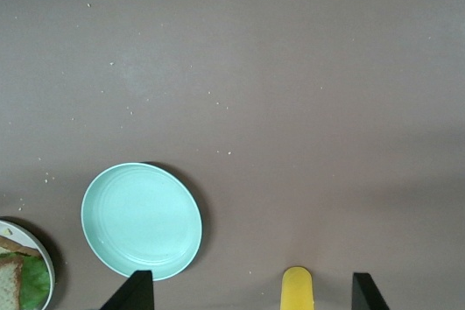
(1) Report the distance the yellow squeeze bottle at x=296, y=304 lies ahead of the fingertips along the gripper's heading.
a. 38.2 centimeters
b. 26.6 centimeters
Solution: b
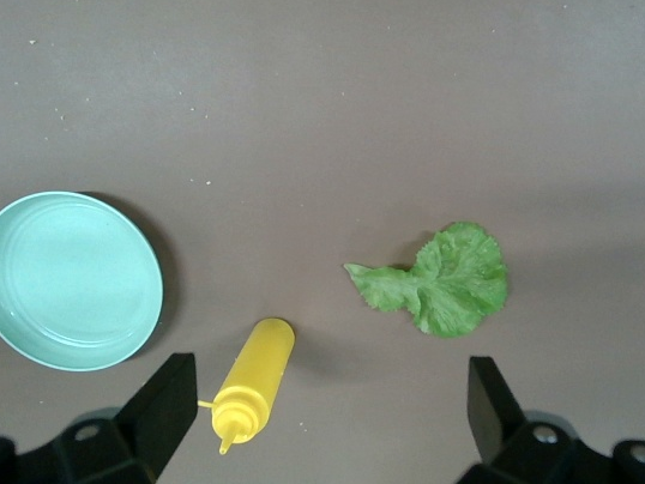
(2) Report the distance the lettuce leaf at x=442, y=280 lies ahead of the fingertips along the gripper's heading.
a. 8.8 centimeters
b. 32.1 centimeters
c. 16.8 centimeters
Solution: b
